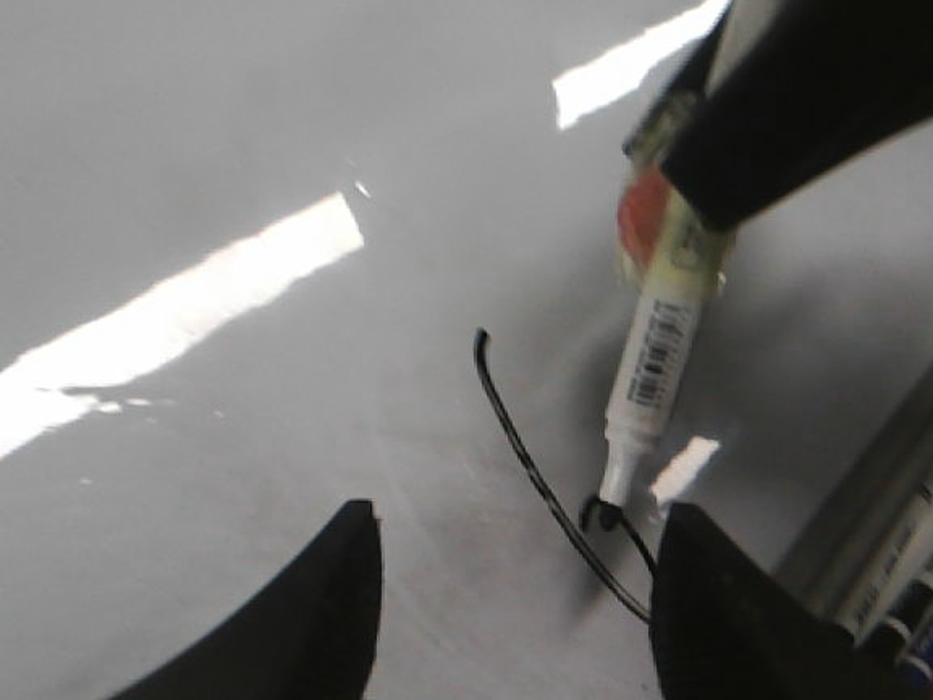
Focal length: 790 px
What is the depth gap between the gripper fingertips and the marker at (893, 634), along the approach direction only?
22 cm.
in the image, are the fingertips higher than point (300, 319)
No.
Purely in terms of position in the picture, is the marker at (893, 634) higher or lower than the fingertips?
In the picture, the marker at (893, 634) appears lower than the fingertips.
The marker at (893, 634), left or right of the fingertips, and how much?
Just about 19 cm right.
